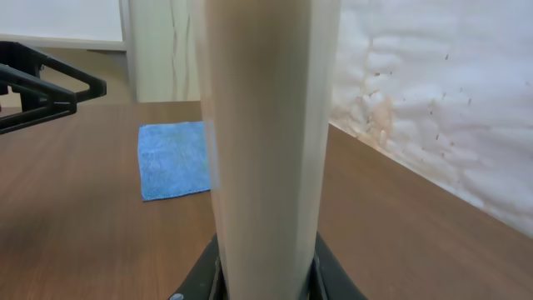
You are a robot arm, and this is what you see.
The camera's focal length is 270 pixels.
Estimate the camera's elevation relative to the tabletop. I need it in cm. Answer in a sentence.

The camera is 24.0cm above the tabletop.

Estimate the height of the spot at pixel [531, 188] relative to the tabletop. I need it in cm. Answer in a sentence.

Relative to the tabletop, the height of the spot at pixel [531, 188] is 6.4cm.

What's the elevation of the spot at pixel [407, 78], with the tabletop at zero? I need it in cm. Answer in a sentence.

Measured up from the tabletop, the spot at pixel [407, 78] is at 16.6cm.

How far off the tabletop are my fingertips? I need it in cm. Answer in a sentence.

The tool tip's height over the tabletop is 17.0cm.

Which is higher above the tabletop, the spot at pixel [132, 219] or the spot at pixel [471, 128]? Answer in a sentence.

The one that's higher is the spot at pixel [471, 128].

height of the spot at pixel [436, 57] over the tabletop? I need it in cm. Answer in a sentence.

Measured up from the tabletop, the spot at pixel [436, 57] is at 21.2cm.

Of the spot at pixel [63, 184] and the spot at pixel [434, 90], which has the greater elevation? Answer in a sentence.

The one that's higher is the spot at pixel [434, 90].

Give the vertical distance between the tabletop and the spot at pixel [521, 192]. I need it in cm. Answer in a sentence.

Relative to the tabletop, the height of the spot at pixel [521, 192] is 5.2cm.

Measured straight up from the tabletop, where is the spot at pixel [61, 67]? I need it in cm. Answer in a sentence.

Measured up from the tabletop, the spot at pixel [61, 67] is at 18.4cm.

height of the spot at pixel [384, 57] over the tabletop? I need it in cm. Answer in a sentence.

The spot at pixel [384, 57] is 19.6cm above the tabletop.

